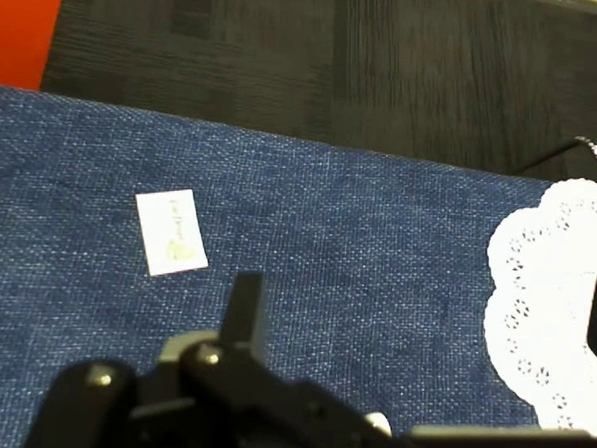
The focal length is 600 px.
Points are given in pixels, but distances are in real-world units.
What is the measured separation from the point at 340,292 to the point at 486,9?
5.363 feet

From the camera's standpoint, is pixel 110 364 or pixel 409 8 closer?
pixel 110 364

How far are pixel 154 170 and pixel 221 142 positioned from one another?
5.5 cm

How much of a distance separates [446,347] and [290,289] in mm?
125

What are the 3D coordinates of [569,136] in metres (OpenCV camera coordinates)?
(0.781, -0.253, 1.726)

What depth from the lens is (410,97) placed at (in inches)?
63.22

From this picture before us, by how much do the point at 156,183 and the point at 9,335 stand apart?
137 mm

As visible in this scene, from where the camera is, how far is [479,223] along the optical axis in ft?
1.619

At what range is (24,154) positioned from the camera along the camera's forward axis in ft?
1.349

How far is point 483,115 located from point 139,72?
36.03 inches

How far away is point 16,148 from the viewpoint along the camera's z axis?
1.349ft

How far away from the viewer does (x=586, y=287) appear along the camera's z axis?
498 millimetres

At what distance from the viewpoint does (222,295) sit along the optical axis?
1.354 ft

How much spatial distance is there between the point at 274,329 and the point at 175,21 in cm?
124.1

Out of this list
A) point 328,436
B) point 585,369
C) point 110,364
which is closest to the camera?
point 328,436

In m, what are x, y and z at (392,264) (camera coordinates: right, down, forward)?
(0.071, 0.031, 0.457)

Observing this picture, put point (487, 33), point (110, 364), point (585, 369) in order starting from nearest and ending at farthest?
point (110, 364), point (585, 369), point (487, 33)

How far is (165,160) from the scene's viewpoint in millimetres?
439

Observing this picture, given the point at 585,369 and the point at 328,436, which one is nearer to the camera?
the point at 328,436

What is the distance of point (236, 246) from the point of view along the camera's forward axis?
0.429 meters

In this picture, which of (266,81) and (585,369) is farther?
(266,81)

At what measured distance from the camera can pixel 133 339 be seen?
387 millimetres

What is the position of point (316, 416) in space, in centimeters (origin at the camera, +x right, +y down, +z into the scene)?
(0.3, 2.9, 9.0)
